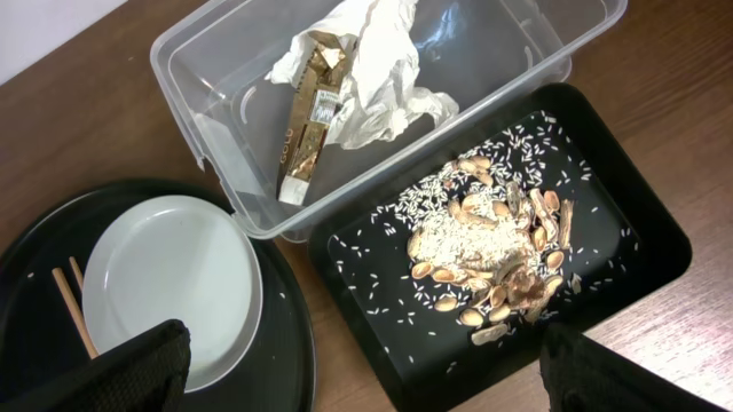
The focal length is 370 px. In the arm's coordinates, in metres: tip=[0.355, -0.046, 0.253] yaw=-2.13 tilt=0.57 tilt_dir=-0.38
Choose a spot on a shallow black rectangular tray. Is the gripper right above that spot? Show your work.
Shallow black rectangular tray: pixel (433, 370)
Where the gripper would land: (396, 277)
Gap right in the image ~ 0.033 m
Gap up in the image ~ -0.083 m
Image right, in the arm's axes = (cos(yaw), sin(yaw)) = (cos(-2.13), sin(-2.13)) = (-0.531, -0.848)
Image up, in the arm's axes = (-sin(yaw), cos(yaw)) = (0.848, -0.531)
Move = gap right * image right + gap up * image up = 0.033 * (-0.531, -0.848) + (-0.083) * (0.848, -0.531) = (-0.088, 0.016) m
Target = tip + move = (0.355, -0.046) + (-0.088, 0.016) = (0.267, -0.030) m
Length of the move = sqrt((-0.088)**2 + 0.016**2) = 0.089 m
Lined up (within 0.02 m)? 0.089 >= 0.02, so no
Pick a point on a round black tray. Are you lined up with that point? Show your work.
Round black tray: pixel (268, 383)
Where the gripper would land: (396, 277)
Gap right in the image ~ -0.122 m
Gap up in the image ~ -0.102 m
Image right, in the arm's axes = (cos(yaw), sin(yaw)) = (cos(-2.13), sin(-2.13)) = (-0.531, -0.848)
Image up, in the arm's axes = (-sin(yaw), cos(yaw)) = (0.848, -0.531)
Move = gap right * image right + gap up * image up = -0.122 * (-0.531, -0.848) + (-0.102) * (0.848, -0.531) = (-0.022, 0.158) m
Target = tip + move = (0.355, -0.046) + (-0.022, 0.158) = (0.333, 0.112) m
Length of the move = sqrt((-0.022)**2 + 0.158**2) = 0.160 m
Lined up (within 0.02 m)? 0.160 >= 0.02, so no
